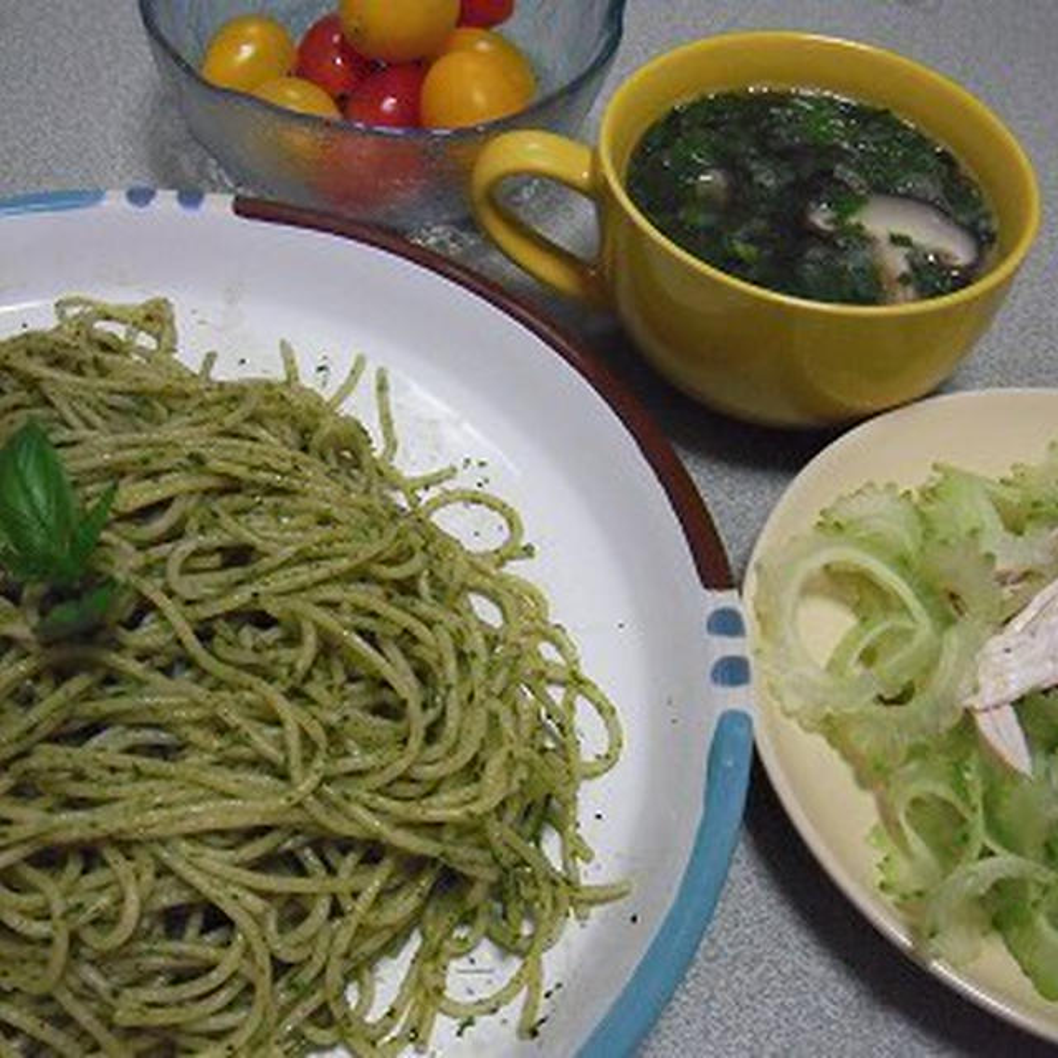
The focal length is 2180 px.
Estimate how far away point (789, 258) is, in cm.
55.8
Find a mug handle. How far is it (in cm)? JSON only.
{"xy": [519, 232], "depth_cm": 57.2}
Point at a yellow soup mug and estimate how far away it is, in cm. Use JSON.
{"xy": [729, 309], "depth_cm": 53.2}
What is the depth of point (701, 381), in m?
0.56
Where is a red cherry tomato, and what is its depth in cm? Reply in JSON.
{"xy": [329, 58], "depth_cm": 61.8}
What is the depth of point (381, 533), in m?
0.51
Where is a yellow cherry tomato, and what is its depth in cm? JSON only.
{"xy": [470, 90], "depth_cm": 59.3}
